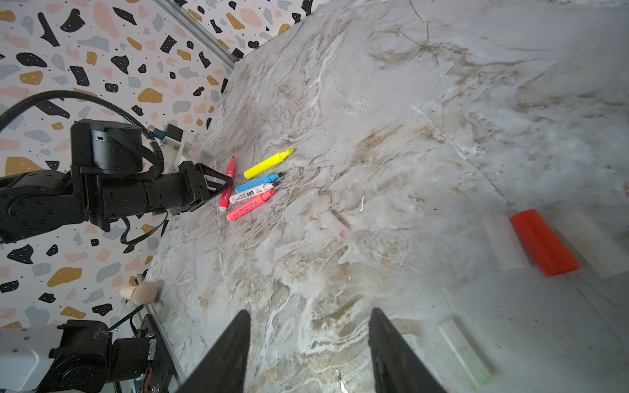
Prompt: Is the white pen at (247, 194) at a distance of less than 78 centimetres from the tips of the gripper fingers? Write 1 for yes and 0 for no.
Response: 1

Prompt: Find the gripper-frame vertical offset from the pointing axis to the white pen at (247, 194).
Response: down by 8.4 centimetres

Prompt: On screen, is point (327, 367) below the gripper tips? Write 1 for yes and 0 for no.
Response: 1

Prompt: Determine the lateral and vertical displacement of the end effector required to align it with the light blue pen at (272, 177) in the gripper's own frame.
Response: left by 6.5 centimetres and down by 5.0 centimetres

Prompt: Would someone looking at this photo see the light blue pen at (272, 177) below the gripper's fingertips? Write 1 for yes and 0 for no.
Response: 0

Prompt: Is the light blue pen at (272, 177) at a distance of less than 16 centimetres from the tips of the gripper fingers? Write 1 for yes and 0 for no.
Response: 0

